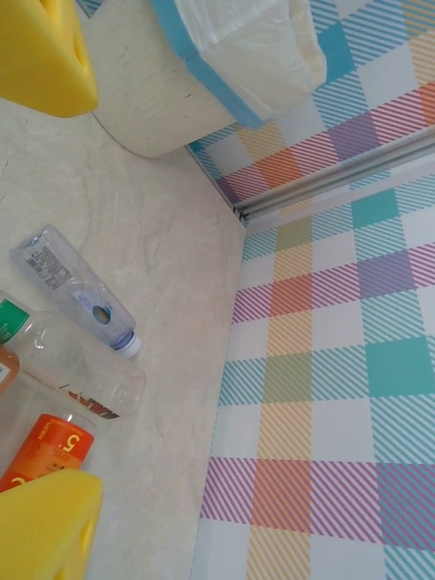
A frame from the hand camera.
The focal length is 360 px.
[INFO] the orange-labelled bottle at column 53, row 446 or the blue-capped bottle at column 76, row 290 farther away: The blue-capped bottle
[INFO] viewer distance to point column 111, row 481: 42.0 cm
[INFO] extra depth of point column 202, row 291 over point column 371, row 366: 13.3 cm
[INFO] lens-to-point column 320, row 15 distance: 59.8 cm
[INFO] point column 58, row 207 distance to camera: 44.5 cm
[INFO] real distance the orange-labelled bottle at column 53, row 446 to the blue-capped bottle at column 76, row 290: 15.4 cm
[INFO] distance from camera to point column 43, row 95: 8.5 cm
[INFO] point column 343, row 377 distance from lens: 55.3 cm
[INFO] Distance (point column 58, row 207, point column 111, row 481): 34.1 cm
